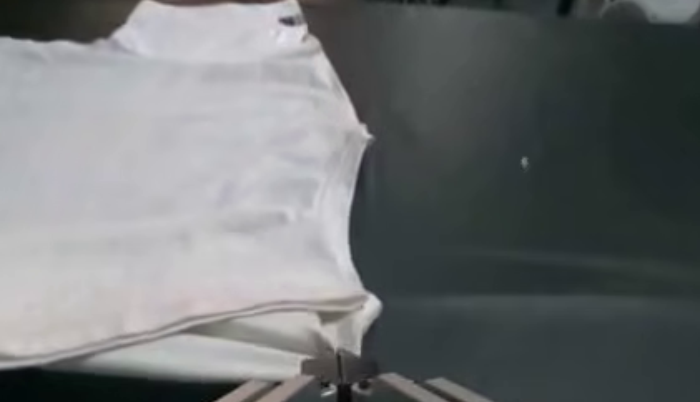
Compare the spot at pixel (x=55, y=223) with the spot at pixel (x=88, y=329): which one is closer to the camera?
spot at pixel (x=88, y=329)
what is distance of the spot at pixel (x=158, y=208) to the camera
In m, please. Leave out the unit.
0.331
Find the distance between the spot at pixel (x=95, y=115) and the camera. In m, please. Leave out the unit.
0.418
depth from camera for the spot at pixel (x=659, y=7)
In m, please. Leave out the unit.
2.450
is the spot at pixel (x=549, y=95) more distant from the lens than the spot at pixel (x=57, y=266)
yes
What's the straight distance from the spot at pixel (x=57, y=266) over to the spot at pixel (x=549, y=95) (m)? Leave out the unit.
0.411
